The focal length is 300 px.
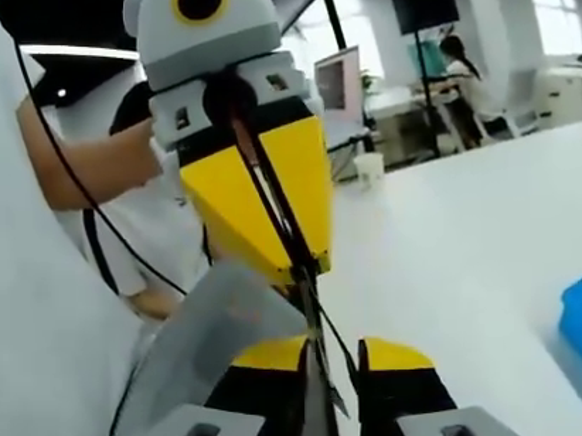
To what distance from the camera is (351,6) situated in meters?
3.69

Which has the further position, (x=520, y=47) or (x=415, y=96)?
(x=520, y=47)

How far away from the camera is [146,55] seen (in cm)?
12.5

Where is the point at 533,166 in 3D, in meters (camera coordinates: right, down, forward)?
(0.569, -0.114, 0.533)

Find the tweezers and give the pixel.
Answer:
(312, 320)

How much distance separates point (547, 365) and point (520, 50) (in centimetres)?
449.7

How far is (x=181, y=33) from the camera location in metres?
0.12

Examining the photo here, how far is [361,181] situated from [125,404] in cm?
64.3

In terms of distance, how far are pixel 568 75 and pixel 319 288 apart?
11.157ft

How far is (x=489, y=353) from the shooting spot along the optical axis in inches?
9.43

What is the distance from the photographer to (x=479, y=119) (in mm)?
1894

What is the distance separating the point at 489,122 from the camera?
72.36 inches

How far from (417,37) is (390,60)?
2860 mm

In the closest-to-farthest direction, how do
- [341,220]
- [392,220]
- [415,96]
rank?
[392,220]
[341,220]
[415,96]

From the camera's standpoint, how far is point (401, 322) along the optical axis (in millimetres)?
331

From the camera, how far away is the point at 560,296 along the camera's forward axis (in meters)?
0.24

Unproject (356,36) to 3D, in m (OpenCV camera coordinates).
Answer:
(0.925, -2.764, 3.878)

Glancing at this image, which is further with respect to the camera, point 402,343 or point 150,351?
point 402,343
